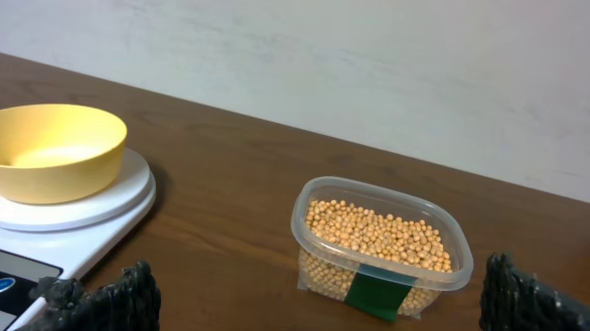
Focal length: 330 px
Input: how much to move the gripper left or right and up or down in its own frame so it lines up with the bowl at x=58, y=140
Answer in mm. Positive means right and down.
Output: [-258, 28]
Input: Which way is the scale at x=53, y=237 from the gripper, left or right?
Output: left
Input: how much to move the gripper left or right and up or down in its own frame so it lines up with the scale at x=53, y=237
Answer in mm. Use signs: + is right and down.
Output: [-218, 85]
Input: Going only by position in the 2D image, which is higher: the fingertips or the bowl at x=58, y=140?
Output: the bowl at x=58, y=140
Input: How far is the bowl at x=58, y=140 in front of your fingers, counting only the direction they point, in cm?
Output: 23.9
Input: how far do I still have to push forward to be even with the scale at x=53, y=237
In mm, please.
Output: 151
